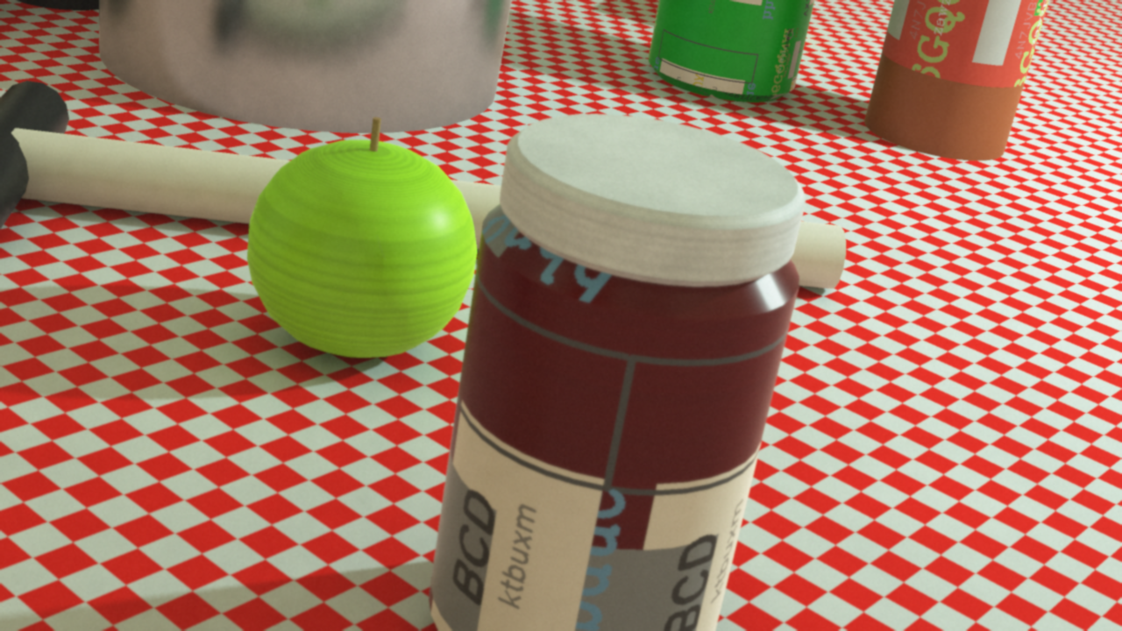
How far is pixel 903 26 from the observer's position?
2.546 ft

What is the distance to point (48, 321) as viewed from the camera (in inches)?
18.33

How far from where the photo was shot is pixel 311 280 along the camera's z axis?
44.0cm

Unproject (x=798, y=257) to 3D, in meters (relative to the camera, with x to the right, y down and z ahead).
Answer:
(0.090, -0.022, 0.571)

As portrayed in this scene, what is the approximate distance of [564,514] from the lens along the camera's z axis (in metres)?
0.31

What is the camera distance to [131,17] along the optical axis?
66.8 centimetres

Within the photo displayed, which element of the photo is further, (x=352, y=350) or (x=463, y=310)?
(x=463, y=310)

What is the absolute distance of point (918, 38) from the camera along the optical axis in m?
0.77

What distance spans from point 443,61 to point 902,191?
22.6 centimetres

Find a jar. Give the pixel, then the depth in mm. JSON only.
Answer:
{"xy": [614, 378], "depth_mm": 297}

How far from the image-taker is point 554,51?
85.2cm

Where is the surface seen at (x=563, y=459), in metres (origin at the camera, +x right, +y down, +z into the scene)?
(0.000, 0.029, 0.307)

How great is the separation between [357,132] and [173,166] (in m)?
0.14

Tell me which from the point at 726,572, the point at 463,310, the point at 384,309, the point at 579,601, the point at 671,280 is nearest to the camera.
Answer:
the point at 671,280

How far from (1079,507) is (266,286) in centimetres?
25.6

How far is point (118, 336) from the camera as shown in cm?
46.4

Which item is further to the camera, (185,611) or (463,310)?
(463,310)

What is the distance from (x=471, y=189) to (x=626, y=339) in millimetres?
272
